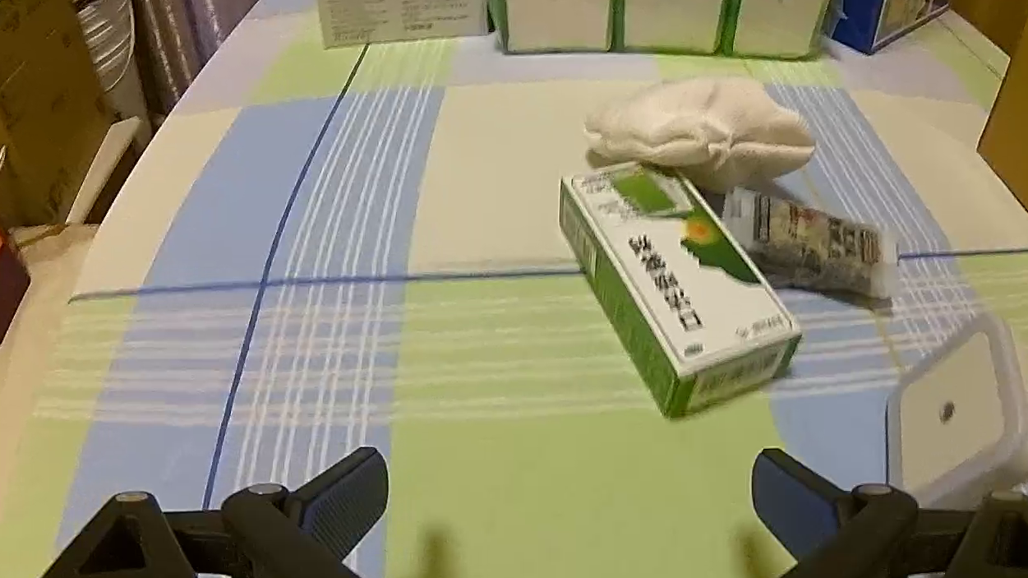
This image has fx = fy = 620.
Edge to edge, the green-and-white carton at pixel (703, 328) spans 6.1 cm.
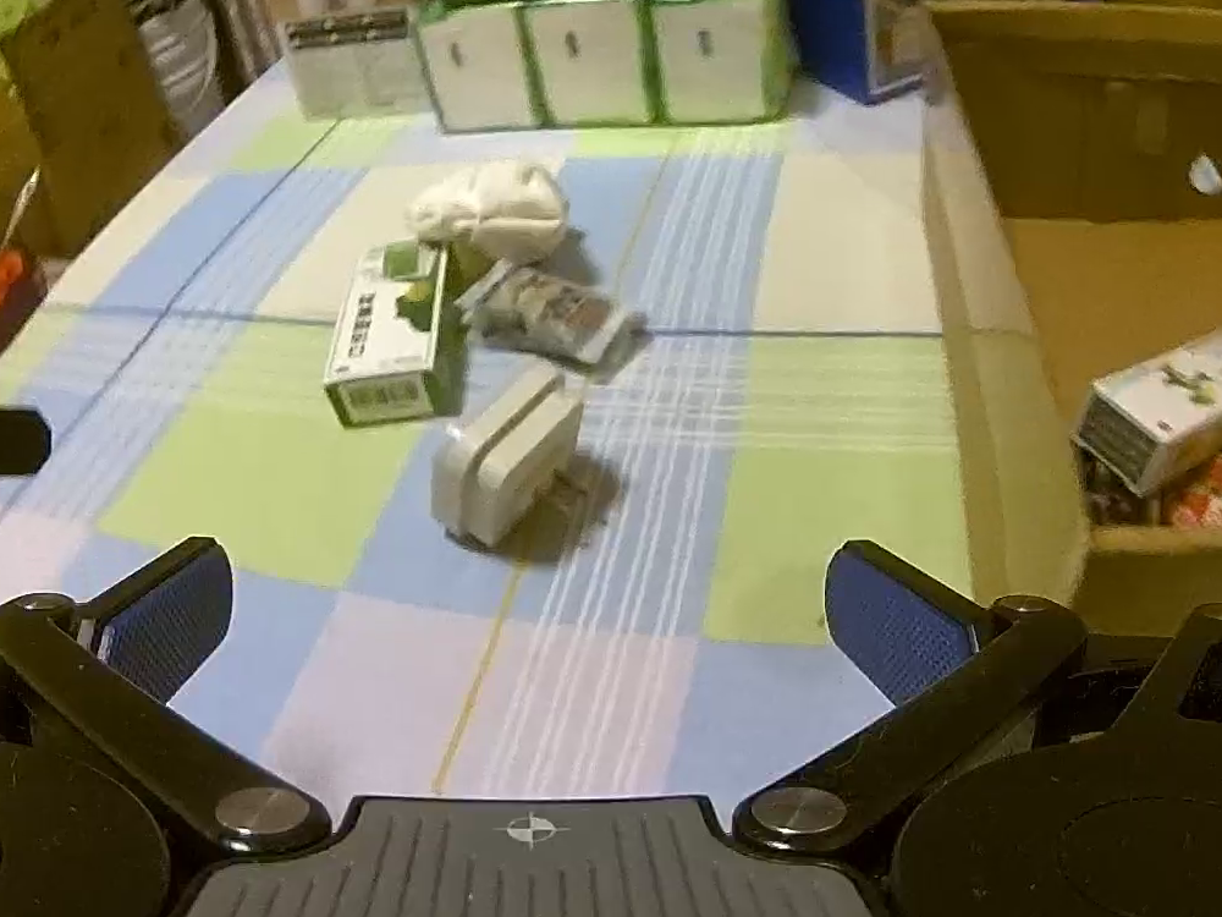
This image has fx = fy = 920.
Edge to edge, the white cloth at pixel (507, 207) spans 5.0 cm.
